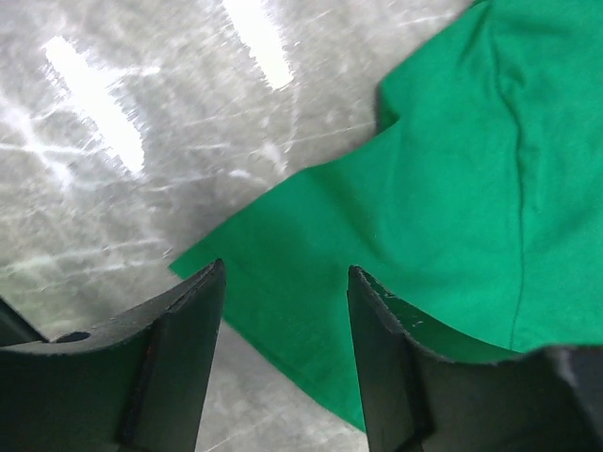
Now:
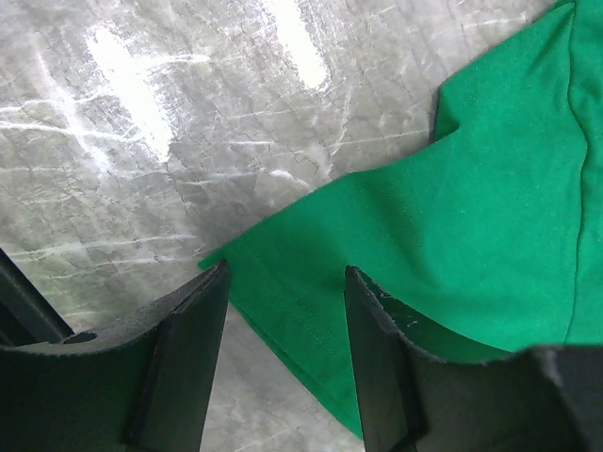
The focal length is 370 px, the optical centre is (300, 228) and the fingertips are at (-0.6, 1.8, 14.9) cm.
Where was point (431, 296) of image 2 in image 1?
[391, 277]
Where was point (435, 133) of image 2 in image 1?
[379, 125]
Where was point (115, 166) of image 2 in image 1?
[77, 178]
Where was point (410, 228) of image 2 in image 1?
[365, 215]
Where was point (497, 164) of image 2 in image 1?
[439, 149]
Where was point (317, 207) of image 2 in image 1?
[277, 202]
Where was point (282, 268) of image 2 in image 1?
[250, 263]
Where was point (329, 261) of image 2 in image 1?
[294, 253]
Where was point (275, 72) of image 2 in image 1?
[225, 79]
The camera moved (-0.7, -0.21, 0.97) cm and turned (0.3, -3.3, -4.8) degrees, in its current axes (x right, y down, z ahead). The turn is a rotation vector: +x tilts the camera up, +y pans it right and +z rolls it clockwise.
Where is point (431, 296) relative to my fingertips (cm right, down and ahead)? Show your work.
In image 1: (391, 277)
Lens distortion: small
Without the rotation = (391, 277) rotated by (-0.3, 3.3, 4.8) degrees = (409, 288)
Disparity in x = 409 - 431 = -22 px
Pixels from centre = 409 - 300 = 109 px
Depth = (focal length · move right - pixels from centre · move ahead) / disparity = (370 · (-0.7) - 109 · 0.97) / (-22) = (-259 - 105.73) / (-22) = -364.73 / (-22) = 16.6 cm
Right of the camera = (x - centre x) · depth / focal length = (431 - 300) · 16.6 / 370 = 5.9 cm
Down from the camera = (y - centre y) · depth / focal length = (296 - 228) · 16.6 / 370 = 3.1 cm
From the fingertips = (right, down, depth) - fingertips = (5.9, 3.1, 16.6) - (-0.6, 1.8, 14.9) = (6.5, 1.3, 1.7) cm
Between the fingers? no
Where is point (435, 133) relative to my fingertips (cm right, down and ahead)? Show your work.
In image 1: (379, 125)
Lens distortion: small
Without the rotation = (379, 125) rotated by (-0.3, 3.3, 4.8) degrees = (410, 134)
Disparity in x = 410 - 435 = -25 px
Pixels from centre = 410 - 300 = 110 px
Depth = (focal length · move right - pixels from centre · move ahead) / disparity = (370 · (-0.7) - 110 · 0.97) / (-25) = (-259 - 106.7) / (-25) = -365.7 / (-25) = 14.6 cm
Right of the camera = (x - centre x) · depth / focal length = (435 - 300) · 14.6 / 370 = 5.3 cm
Down from the camera = (y - centre y) · depth / focal length = (133 - 228) · 14.6 / 370 = -3.7 cm
From the fingertips = (right, down, depth) - fingertips = (5.3, -3.7, 14.6) - (-0.6, 1.8, 14.9) = (5.9, -5.5, -0.3) cm
Between the fingers? no
